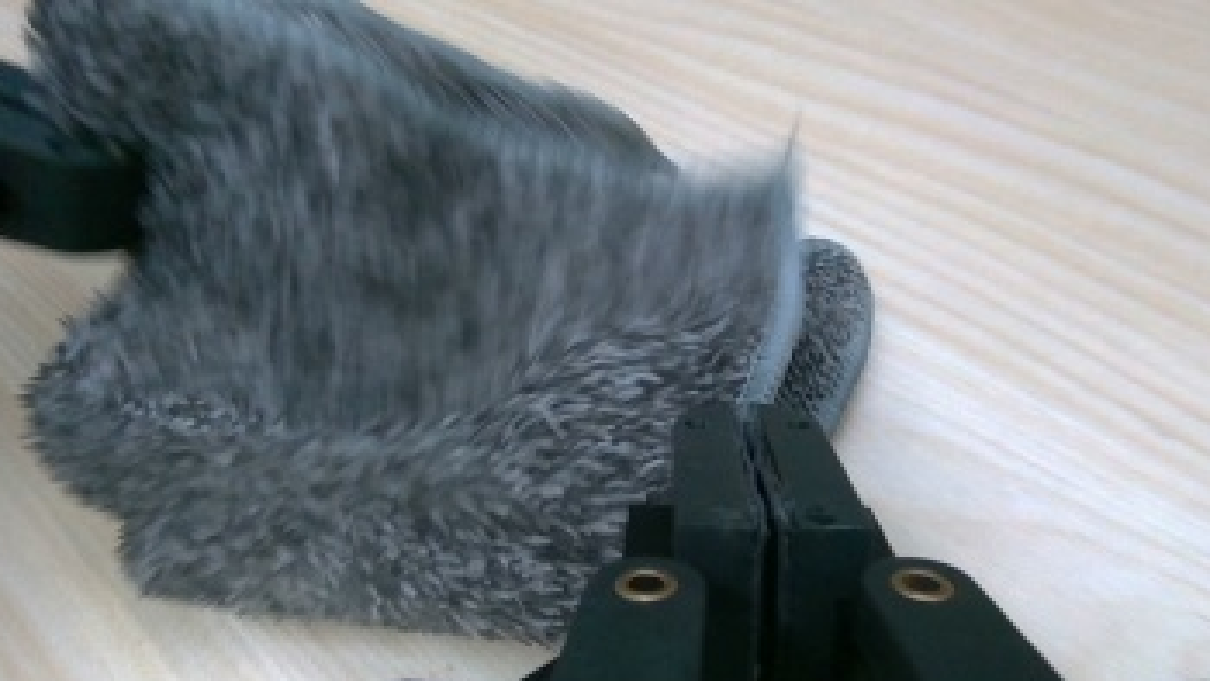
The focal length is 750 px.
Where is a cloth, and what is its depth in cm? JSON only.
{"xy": [413, 347], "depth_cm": 16.3}
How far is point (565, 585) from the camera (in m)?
0.150
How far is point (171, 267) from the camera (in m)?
0.143
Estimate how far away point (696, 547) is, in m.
0.077
